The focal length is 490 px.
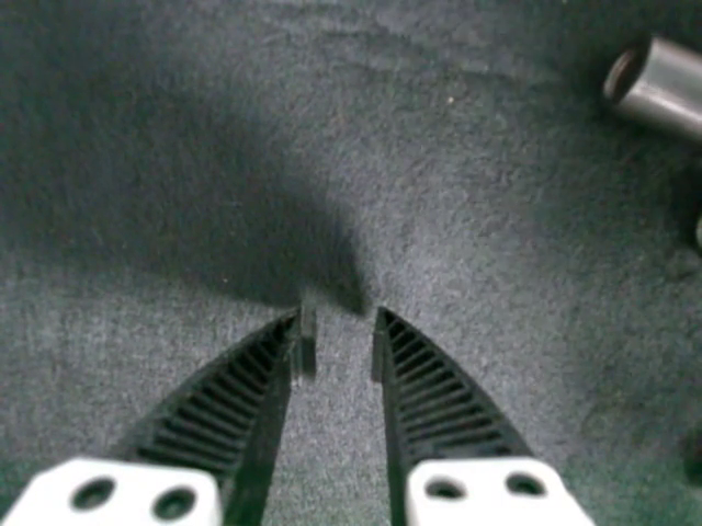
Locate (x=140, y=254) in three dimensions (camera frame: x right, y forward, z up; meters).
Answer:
(-0.057, 0.134, 0.002)

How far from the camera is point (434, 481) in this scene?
76 millimetres

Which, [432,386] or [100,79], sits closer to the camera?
[432,386]

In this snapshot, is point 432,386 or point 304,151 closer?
point 432,386

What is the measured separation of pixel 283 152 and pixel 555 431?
10.9 centimetres

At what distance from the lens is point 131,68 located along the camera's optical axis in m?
0.124

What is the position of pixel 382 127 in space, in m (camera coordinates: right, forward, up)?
(0.008, 0.126, 0.035)

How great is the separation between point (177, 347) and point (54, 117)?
0.223ft

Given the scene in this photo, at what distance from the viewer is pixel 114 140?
12.8 cm

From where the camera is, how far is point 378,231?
131 mm

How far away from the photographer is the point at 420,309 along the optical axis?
0.135 metres

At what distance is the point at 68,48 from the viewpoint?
0.123 metres

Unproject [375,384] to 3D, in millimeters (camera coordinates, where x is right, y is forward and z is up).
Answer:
(7, 141, -34)

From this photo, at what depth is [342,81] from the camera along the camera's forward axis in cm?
12.4

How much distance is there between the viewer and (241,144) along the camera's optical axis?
5.02 inches

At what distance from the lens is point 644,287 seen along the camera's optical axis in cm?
13.3

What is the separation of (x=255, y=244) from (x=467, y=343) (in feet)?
0.211

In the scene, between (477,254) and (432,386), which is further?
(477,254)

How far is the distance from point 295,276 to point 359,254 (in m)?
0.018

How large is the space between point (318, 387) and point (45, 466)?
8.6 cm
